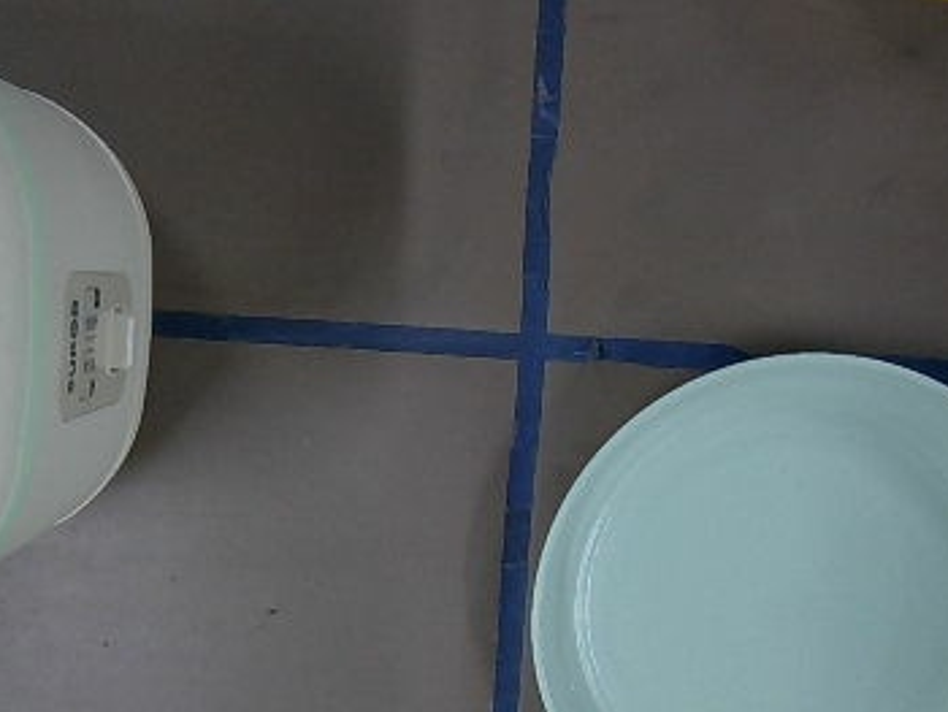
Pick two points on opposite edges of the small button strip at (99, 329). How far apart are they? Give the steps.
Physical span ≈ 4.2 cm
Edges: (95, 408), (102, 273)
Span in pixels = √((102 - 95)² + (408 - 273)²) = 135 px
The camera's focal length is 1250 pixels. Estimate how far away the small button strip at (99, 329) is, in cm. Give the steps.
Distance from the camera = focal length × physical span / span in pixels = 1250 × 4.2 / 135 = 38.9 cm
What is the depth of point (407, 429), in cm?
48.5
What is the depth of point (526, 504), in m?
0.488
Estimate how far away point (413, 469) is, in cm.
48.7
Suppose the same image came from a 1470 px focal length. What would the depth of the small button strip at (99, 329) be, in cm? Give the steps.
Distance from the camera = focal length × physical span / span in pixels = 1470 × 4.2 / 135 = 45.7 cm
